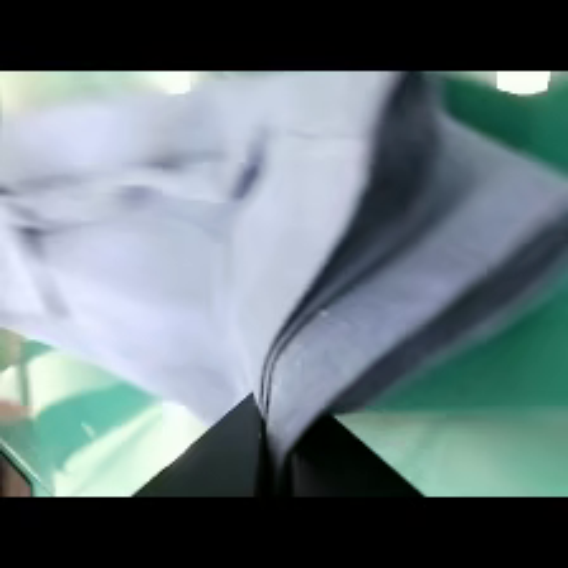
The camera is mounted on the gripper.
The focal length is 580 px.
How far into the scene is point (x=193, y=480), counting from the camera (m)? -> About 0.111 m.
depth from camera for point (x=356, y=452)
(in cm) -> About 12.1 cm.
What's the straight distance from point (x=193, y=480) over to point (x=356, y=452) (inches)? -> About 1.4 in.
